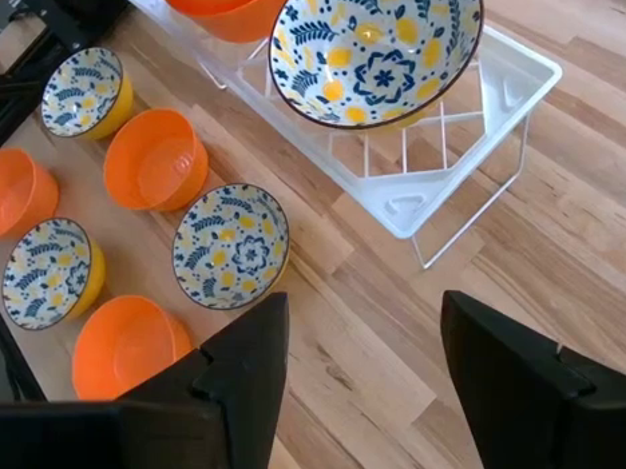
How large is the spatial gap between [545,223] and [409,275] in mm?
125

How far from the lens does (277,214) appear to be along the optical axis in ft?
1.341

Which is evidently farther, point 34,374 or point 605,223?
point 34,374

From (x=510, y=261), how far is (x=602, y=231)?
0.078 m

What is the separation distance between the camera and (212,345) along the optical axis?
0.243ft

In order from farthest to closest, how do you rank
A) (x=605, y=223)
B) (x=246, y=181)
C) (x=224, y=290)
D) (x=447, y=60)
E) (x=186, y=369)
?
(x=246, y=181) > (x=224, y=290) > (x=605, y=223) > (x=447, y=60) > (x=186, y=369)

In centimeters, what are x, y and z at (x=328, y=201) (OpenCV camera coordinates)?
(1.6, -3.4, 44.1)

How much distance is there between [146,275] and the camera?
0.494 m

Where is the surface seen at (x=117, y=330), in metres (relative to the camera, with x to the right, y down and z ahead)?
(-0.207, 0.102, 0.464)

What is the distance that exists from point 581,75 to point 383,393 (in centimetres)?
34.3

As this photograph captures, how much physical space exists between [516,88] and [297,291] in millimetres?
263

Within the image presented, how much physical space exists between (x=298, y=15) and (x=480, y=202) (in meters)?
0.231

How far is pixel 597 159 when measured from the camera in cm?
36.5

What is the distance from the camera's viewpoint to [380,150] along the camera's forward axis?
0.435 metres

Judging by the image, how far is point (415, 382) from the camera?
369 mm

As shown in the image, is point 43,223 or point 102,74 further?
point 102,74

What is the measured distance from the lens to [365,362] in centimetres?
38.7

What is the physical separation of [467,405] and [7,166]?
67.1cm

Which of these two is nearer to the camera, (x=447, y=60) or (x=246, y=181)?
(x=447, y=60)

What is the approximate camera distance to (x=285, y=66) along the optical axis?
0.837 feet

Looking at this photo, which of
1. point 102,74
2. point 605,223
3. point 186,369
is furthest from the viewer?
point 102,74

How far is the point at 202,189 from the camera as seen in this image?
1.633 ft

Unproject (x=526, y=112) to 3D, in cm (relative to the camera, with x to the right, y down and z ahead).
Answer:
(12.5, -7.1, 24.6)
